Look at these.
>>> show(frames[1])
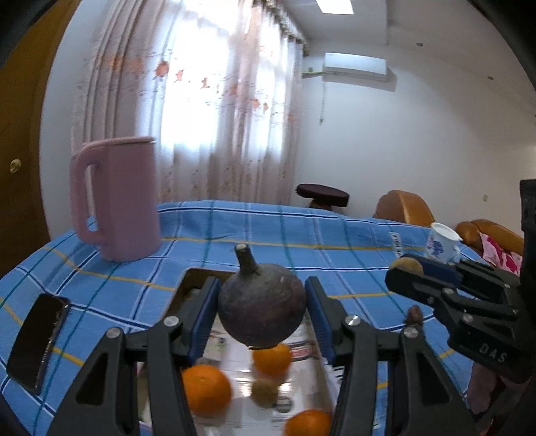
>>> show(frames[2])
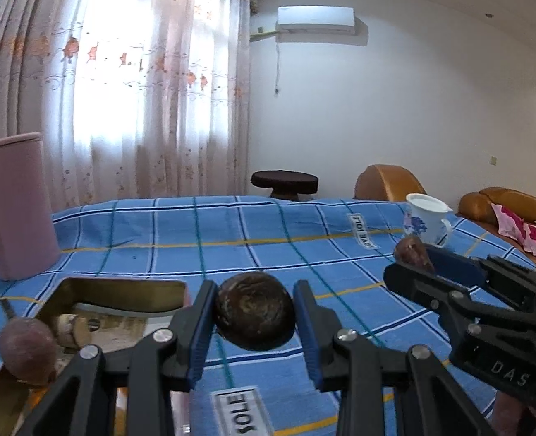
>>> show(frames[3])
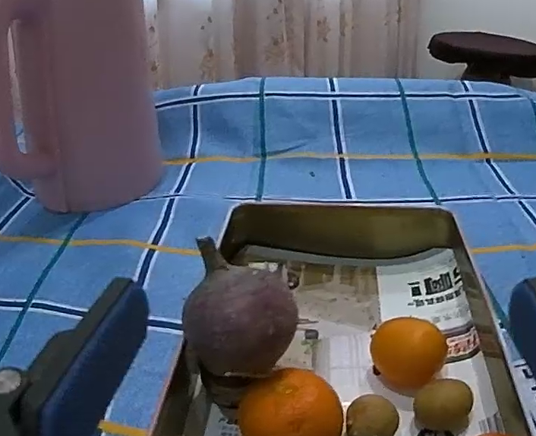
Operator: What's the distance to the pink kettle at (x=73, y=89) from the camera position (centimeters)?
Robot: 35.3
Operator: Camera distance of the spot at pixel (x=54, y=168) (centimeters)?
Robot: 37.5
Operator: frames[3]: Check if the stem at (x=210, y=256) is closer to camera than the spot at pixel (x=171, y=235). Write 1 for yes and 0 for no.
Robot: 1
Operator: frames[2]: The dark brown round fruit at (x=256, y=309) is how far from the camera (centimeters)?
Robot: 10.1
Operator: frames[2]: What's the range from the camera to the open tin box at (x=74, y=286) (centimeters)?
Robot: 21.0
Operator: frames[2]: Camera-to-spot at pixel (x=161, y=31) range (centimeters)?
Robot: 106.2
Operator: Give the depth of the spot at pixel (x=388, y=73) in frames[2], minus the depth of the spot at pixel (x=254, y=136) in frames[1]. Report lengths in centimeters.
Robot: 39.4
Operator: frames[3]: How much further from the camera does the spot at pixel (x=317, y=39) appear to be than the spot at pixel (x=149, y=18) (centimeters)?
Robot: 62.3
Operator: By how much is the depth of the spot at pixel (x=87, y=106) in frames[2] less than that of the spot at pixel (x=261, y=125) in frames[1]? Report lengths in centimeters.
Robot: 90.3
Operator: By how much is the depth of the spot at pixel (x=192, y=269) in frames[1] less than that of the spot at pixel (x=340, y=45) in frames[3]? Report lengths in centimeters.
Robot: 158.2
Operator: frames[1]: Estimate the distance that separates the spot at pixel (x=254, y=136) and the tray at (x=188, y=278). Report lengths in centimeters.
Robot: 169.4
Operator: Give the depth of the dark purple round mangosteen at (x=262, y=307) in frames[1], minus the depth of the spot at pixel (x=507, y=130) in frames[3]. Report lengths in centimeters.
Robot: -36.4
